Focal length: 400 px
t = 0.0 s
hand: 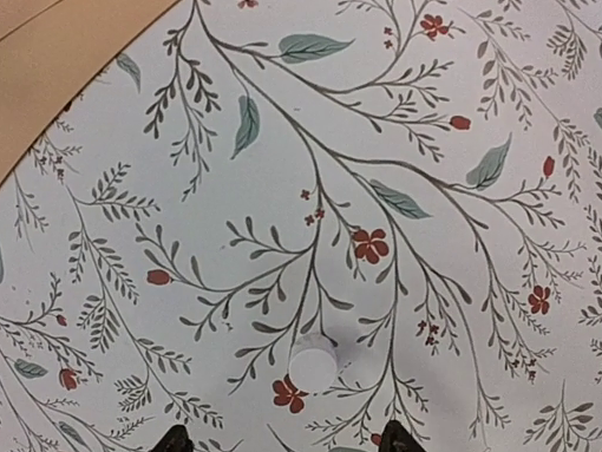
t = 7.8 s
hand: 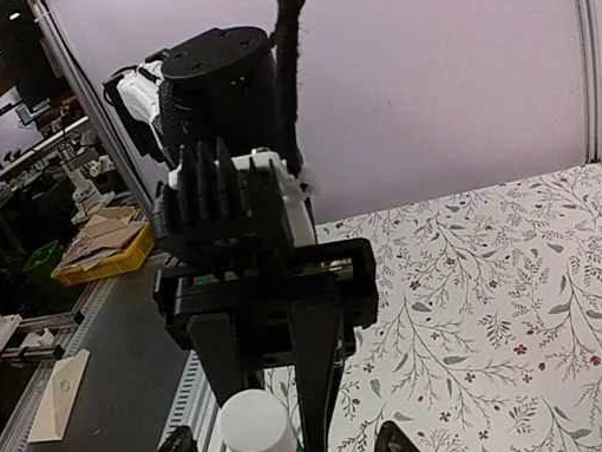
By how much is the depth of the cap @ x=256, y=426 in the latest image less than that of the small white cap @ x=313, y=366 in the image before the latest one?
0.051 meters

